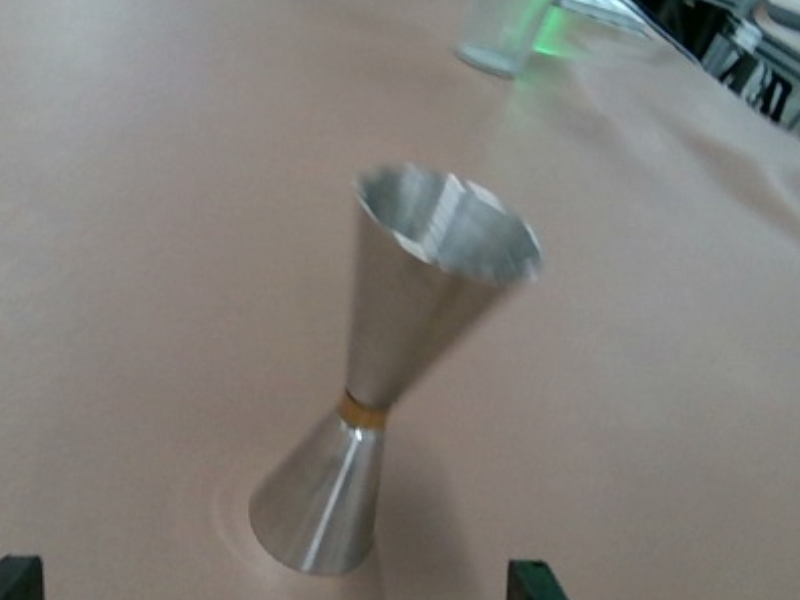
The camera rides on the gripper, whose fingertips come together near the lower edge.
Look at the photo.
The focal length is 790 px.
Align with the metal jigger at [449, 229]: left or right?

Right, I think.

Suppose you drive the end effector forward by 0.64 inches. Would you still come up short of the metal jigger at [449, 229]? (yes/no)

yes

